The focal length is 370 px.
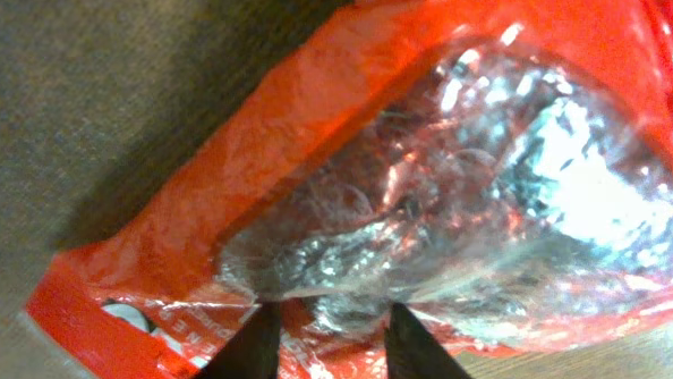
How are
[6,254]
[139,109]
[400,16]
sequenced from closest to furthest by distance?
[400,16], [139,109], [6,254]

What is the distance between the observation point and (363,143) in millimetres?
66

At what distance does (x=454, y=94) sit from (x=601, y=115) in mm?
27

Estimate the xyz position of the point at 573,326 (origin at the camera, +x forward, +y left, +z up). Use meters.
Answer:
(0.091, -0.059, -0.034)

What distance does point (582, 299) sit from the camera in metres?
0.09

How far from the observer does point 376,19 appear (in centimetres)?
6.2

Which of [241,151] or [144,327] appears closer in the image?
[241,151]

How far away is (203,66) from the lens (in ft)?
0.27

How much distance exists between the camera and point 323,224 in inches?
2.87

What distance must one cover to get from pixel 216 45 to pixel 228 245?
4.4cm

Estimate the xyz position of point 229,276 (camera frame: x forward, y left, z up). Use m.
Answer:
(0.081, 0.024, -0.019)

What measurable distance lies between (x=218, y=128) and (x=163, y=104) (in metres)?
0.01

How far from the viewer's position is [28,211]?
0.11 metres

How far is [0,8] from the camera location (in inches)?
3.07

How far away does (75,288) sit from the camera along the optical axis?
9.4 centimetres

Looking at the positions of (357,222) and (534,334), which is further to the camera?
(534,334)

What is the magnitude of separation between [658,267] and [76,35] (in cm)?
13.7

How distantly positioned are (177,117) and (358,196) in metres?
0.05

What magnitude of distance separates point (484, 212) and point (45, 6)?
0.334ft

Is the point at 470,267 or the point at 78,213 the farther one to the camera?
the point at 78,213

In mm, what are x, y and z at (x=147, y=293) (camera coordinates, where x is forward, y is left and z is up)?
(89, 46, -25)

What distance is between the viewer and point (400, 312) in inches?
3.44

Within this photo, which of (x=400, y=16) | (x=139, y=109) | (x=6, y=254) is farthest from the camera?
(x=6, y=254)
